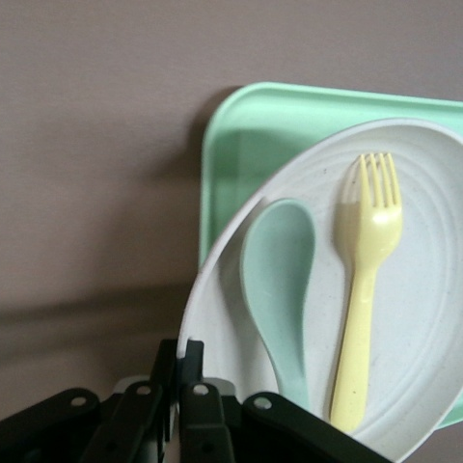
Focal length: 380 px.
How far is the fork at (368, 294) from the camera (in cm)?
21.0
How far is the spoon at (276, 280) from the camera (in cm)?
17.0
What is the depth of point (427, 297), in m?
0.226
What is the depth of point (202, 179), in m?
0.200
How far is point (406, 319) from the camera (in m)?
0.225
